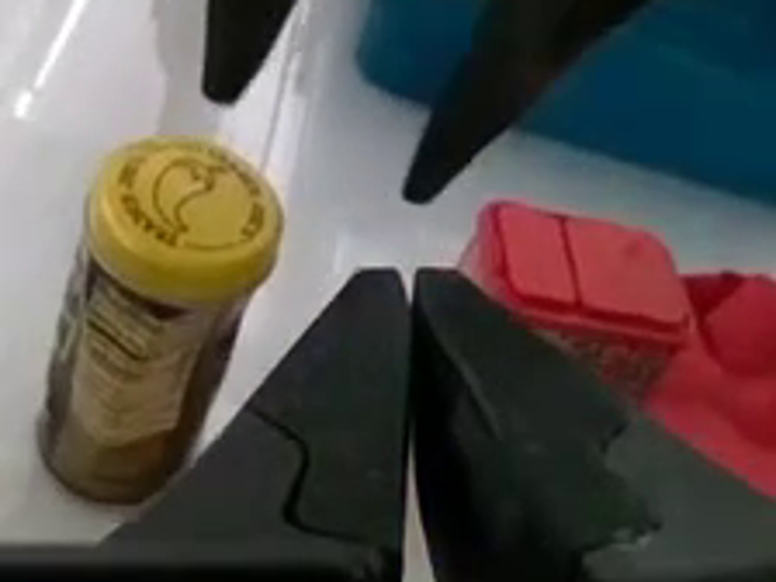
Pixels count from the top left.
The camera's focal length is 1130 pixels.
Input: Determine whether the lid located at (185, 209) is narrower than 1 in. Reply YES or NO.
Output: NO
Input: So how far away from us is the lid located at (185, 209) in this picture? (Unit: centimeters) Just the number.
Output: 28
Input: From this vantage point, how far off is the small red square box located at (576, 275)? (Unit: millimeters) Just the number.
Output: 349
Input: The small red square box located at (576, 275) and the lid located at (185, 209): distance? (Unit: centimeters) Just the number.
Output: 14
